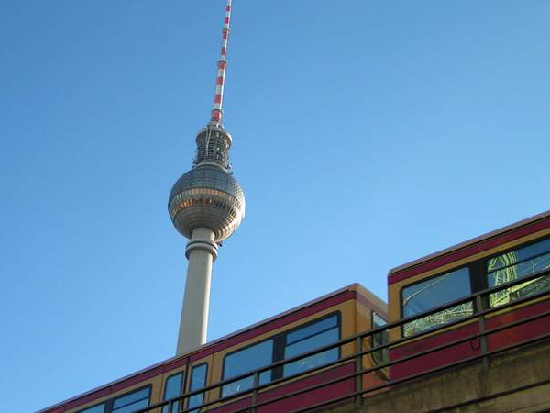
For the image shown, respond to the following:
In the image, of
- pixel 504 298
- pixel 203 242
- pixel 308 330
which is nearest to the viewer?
pixel 504 298

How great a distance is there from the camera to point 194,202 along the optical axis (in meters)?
64.6

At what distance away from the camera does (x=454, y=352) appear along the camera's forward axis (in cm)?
1304

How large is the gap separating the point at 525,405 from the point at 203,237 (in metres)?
56.1

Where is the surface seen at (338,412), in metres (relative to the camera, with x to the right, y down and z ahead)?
(0.74, 2.41, 10.76)

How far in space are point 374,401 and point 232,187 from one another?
184ft

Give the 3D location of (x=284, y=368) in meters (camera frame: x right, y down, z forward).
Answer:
(0.16, 2.77, 15.72)

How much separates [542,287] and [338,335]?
3586 mm

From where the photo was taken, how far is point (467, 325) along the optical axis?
13.2 meters

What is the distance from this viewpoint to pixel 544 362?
29.7ft

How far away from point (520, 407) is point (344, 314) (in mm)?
6159

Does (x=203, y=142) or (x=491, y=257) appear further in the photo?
(x=203, y=142)

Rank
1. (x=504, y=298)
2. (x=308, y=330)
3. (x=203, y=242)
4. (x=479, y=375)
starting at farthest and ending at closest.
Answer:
(x=203, y=242) > (x=308, y=330) > (x=504, y=298) > (x=479, y=375)

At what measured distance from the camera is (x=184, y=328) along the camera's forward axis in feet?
197

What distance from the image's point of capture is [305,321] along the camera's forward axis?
51.6 feet

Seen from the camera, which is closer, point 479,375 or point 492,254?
point 479,375

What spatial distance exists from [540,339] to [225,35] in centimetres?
6755

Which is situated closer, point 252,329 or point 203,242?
point 252,329

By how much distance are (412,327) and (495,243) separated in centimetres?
176

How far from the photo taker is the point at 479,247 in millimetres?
13826

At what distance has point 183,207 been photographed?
6523cm

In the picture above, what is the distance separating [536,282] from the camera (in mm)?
12935

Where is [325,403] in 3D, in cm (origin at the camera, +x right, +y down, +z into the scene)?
(61, 235, 1099)
